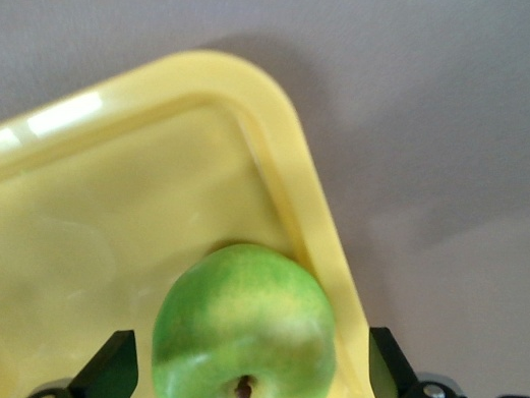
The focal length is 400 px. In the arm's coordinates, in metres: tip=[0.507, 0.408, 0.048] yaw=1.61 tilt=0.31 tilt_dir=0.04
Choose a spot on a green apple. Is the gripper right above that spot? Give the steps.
Green apple: at (243, 354)
Spot straight below the gripper: (253, 336)
Error right in the image ~ -0.002 m
Error up in the image ~ 0.010 m (measured in the arm's xy plane; from this camera angle, the point appears below the landing spot)
Image right, in the arm's axes = (cos(yaw), sin(yaw)) = (cos(1.61), sin(1.61)) = (-0.039, 0.999)
Image up, in the arm's axes = (-sin(yaw), cos(yaw)) = (-0.999, -0.039)
Move = error right * image right + error up * image up = -0.002 * (-0.039, 0.999) + 0.010 * (-0.999, -0.039) = (-0.010, -0.002) m
Goal = tip + move = (0.507, 0.408) + (-0.010, -0.002) = (0.497, 0.406) m
Distance to move = sqrt((-0.010)**2 + (-0.002)**2) = 0.010 m
Lined up (within 0.02 m)? 0.010 < 0.02, so yes
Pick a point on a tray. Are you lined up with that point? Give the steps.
Tray: at (87, 199)
Spot straight below the gripper: (253, 336)
Error right in the image ~ -0.071 m
Error up in the image ~ 0.050 m
Image right, in the arm's axes = (cos(yaw), sin(yaw)) = (cos(1.61), sin(1.61)) = (-0.039, 0.999)
Image up, in the arm's axes = (-sin(yaw), cos(yaw)) = (-0.999, -0.039)
Move = error right * image right + error up * image up = -0.071 * (-0.039, 0.999) + 0.050 * (-0.999, -0.039) = (-0.047, -0.073) m
Goal = tip + move = (0.507, 0.408) + (-0.047, -0.073) = (0.460, 0.335) m
Distance to move = sqrt((-0.047)**2 + (-0.073)**2) = 0.087 m
Lined up (within 0.02 m)? 0.087 >= 0.02, so no
